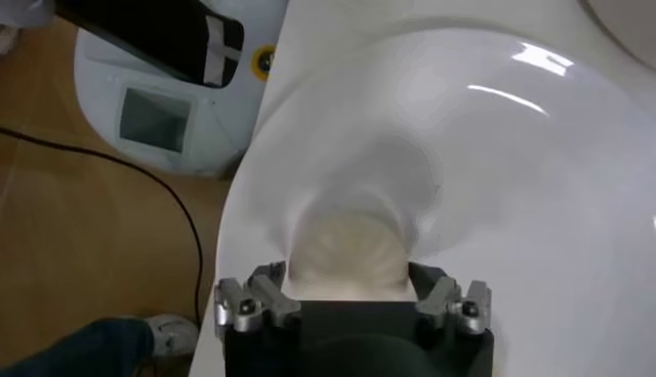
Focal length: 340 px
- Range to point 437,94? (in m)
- 0.238 m
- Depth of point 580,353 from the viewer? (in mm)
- 231 mm
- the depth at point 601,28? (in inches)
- 9.7 in
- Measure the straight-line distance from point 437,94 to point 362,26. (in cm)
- 8.1 cm
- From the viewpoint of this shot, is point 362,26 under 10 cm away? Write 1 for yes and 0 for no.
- 0
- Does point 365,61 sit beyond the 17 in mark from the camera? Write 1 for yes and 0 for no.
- 0
